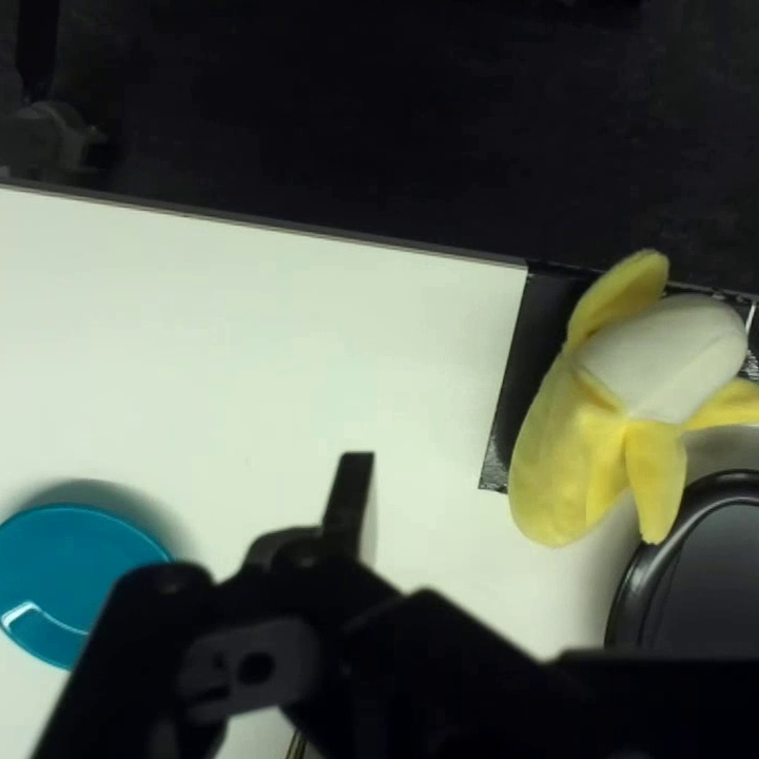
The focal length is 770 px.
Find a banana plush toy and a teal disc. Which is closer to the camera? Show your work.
Banana plush toy: pixel (561, 464), depth ≈ 28.9 cm
Teal disc: pixel (59, 579), depth ≈ 38.3 cm
Comparison: 28.9 < 38.3
Answer: banana plush toy
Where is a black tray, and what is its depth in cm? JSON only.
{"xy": [728, 579], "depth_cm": 37.3}
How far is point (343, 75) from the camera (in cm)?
105.9
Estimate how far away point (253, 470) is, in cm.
37.0
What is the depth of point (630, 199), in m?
1.082
